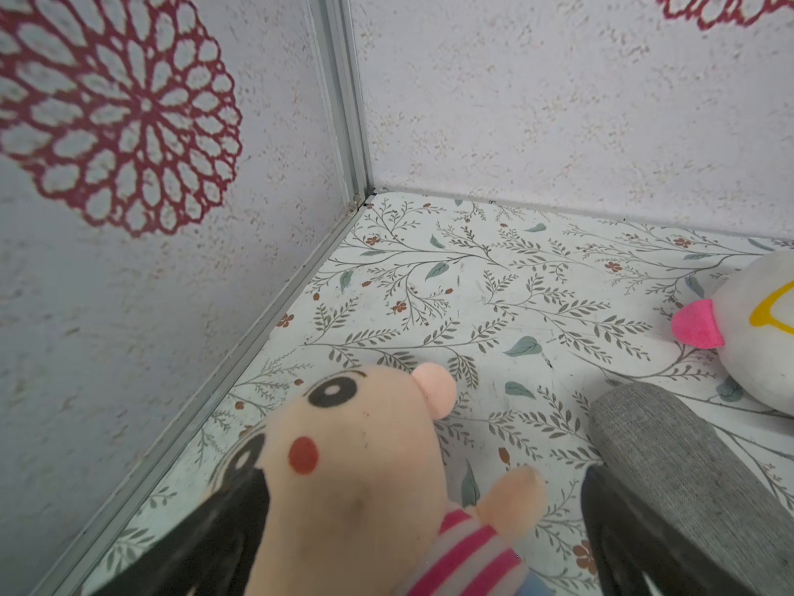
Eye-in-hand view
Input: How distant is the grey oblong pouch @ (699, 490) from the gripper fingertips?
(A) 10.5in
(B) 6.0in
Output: B
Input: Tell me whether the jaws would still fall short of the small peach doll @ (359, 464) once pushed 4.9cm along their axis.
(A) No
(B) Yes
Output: A
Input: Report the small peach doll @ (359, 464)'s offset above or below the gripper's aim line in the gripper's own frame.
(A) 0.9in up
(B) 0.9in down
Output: B
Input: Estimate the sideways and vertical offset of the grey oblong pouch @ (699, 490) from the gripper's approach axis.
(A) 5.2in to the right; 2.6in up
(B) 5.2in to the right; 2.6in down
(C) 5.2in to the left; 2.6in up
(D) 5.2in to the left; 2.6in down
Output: B
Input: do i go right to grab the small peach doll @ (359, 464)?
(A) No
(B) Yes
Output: A
